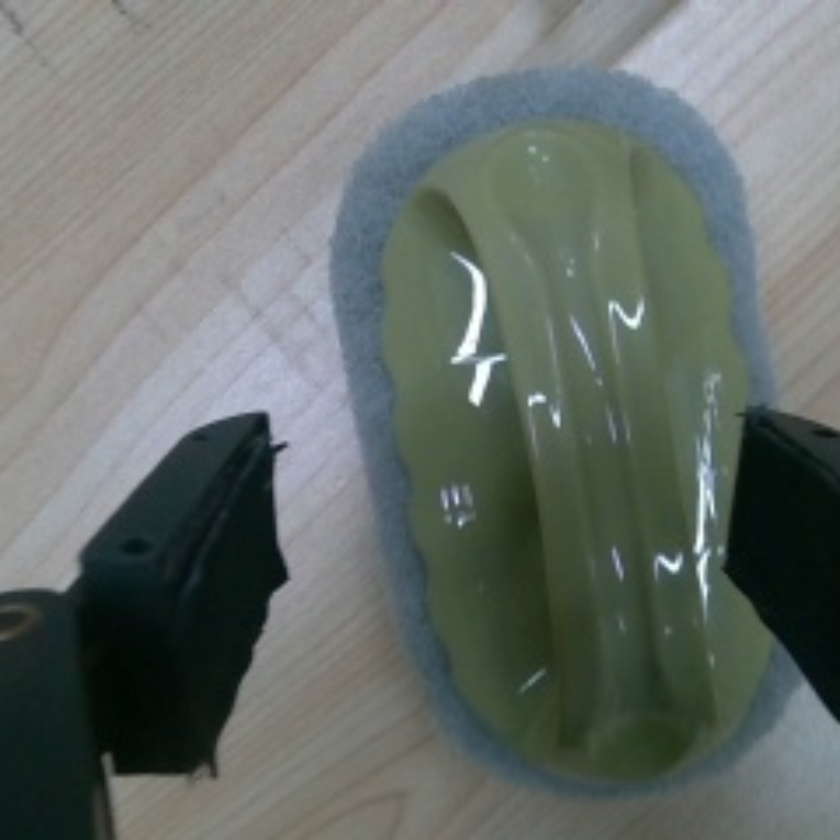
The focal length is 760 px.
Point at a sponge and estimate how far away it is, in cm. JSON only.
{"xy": [621, 736], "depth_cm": 12.2}
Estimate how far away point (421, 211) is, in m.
0.13
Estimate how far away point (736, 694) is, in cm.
12.5
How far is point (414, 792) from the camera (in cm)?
16.5
